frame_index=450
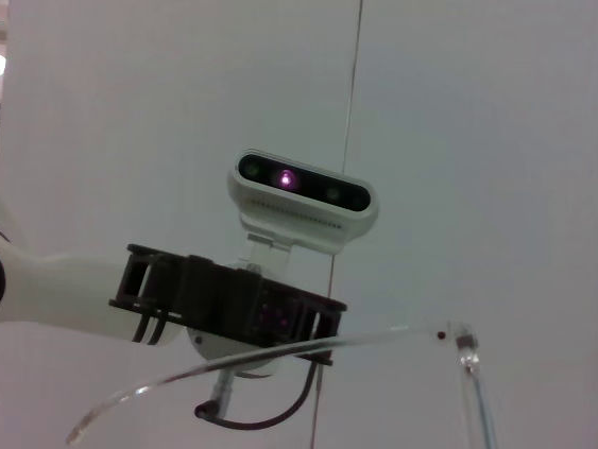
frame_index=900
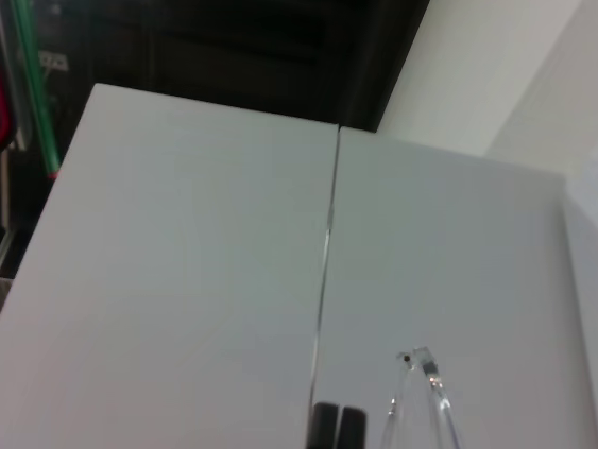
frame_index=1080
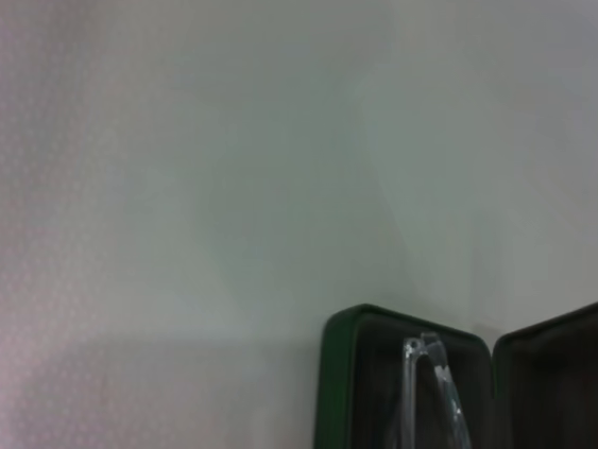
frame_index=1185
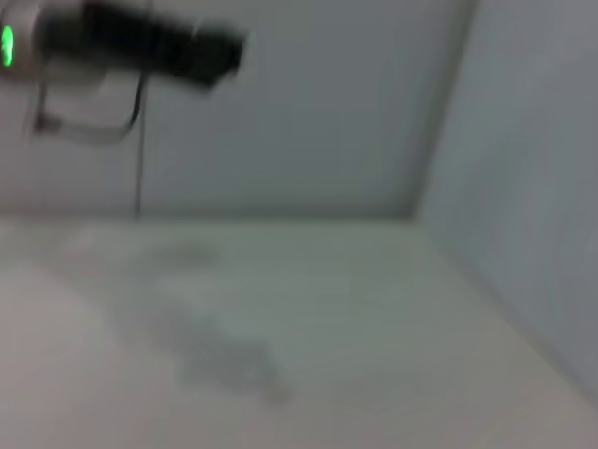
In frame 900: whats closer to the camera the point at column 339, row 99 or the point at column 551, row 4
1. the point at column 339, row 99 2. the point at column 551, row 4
2. the point at column 551, row 4
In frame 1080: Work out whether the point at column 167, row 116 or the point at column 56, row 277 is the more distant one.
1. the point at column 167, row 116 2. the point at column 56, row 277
1. the point at column 167, row 116
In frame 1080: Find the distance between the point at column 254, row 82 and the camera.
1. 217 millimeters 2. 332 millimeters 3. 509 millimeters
1. 217 millimeters
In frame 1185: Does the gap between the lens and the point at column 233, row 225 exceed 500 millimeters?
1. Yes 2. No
1. Yes
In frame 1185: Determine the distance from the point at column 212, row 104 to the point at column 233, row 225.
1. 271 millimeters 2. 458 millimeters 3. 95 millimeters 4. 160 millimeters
4. 160 millimeters
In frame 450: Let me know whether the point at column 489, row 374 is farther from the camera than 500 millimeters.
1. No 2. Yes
2. Yes
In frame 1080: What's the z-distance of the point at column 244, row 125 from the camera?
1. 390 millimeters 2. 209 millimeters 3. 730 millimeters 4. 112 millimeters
2. 209 millimeters
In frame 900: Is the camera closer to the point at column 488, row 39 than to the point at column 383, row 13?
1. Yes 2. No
1. Yes
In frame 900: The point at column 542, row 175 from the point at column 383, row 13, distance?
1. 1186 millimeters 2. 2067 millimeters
2. 2067 millimeters
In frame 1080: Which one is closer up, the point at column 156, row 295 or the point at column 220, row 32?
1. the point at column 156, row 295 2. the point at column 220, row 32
1. the point at column 156, row 295
